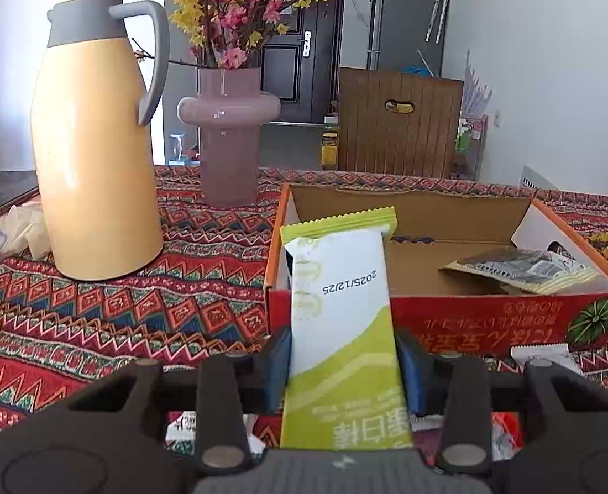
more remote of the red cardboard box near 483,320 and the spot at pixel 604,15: spot at pixel 604,15
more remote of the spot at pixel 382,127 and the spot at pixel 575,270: spot at pixel 382,127
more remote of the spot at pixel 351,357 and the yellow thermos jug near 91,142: yellow thermos jug near 91,142
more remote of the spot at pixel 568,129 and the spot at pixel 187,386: spot at pixel 568,129
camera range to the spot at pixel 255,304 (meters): 0.390
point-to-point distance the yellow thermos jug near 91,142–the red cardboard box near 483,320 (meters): 0.383
